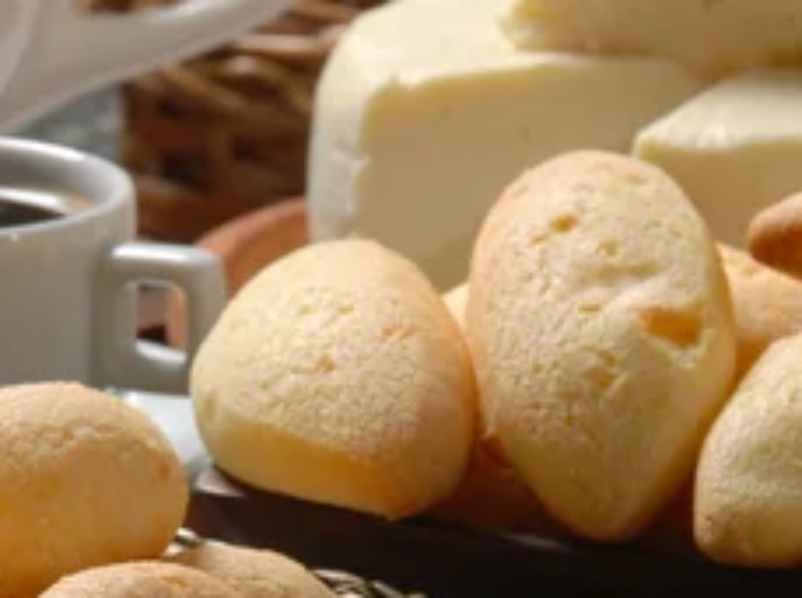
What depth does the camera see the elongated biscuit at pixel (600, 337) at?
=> about 59.7 centimeters
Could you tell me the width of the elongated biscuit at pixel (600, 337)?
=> about 5.0 centimeters
